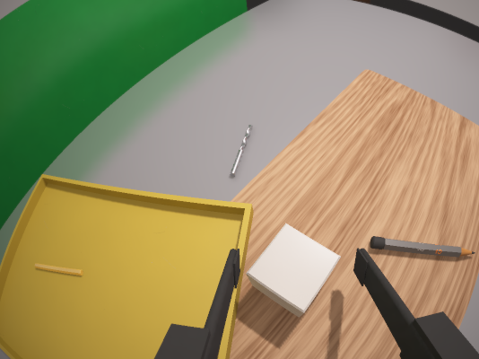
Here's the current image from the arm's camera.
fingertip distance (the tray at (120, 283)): 14.6 cm.
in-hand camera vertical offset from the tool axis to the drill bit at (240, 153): 5.9 cm up.
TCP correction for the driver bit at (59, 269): 21.4 cm to the left and 3.8 cm down.
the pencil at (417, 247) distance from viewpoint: 17.4 cm.
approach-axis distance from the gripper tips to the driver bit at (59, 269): 0.7 cm.
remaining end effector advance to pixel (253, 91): 18.5 cm.
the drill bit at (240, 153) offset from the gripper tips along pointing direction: 10.4 cm.
